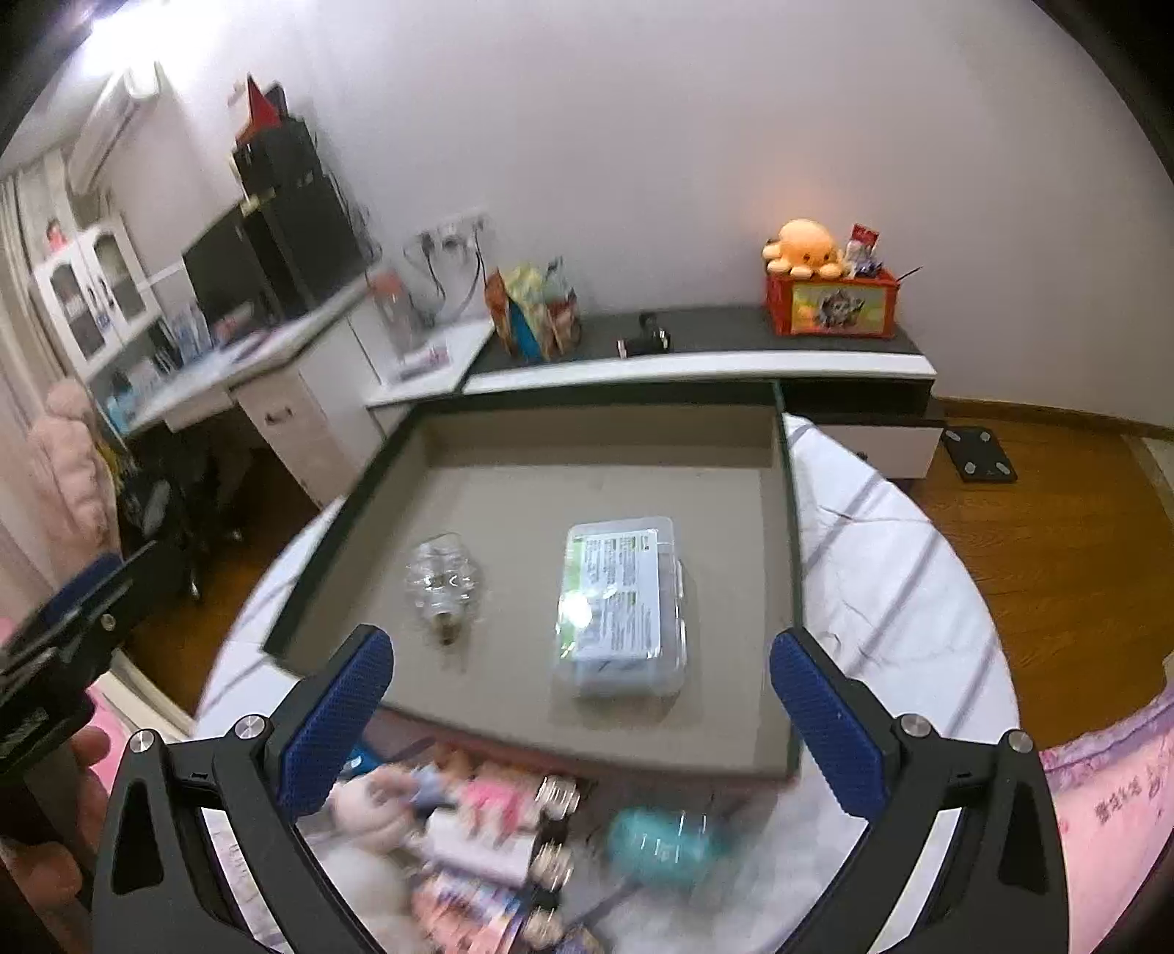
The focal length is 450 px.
**Would a 3 centimetres slot accommodate the plastic case @ (624, 610) widthwise?**
no

**For the plastic case @ (624, 610) and the bulb @ (445, 588), which is farther from the camera?**
the bulb

**what is distance of the tray @ (789, 551) to the camera
[cm] Spell it out.**
twenty centimetres

